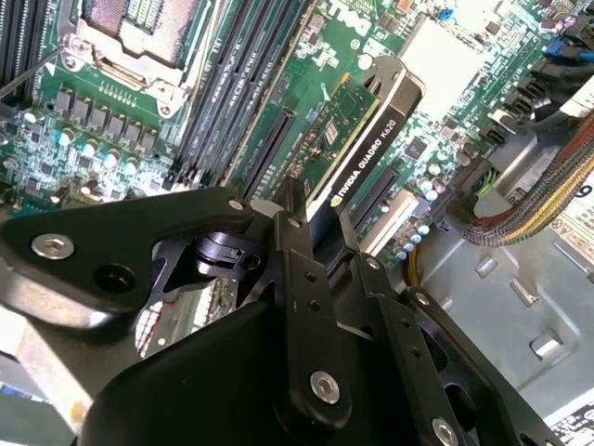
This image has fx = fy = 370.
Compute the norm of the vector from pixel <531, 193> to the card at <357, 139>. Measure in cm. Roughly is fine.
11 centimeters
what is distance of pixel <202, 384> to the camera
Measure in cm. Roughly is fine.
6 centimeters
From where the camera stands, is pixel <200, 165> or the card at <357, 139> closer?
The card at <357, 139>
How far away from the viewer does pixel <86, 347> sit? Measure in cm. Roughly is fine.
6 centimeters
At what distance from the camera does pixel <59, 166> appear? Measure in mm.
241 millimeters
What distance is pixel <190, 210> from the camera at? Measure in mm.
95 millimeters
